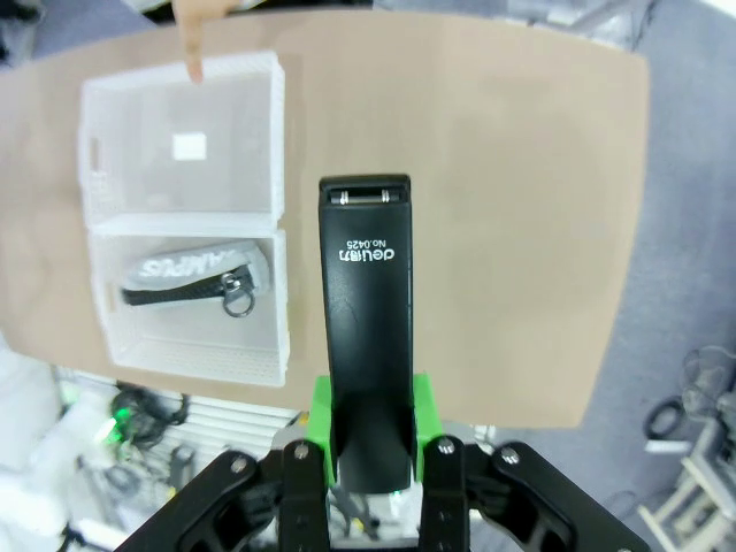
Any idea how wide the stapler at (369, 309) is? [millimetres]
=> Around 25 millimetres, I'd say.
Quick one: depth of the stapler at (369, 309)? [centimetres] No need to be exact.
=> About 12 centimetres from the camera.
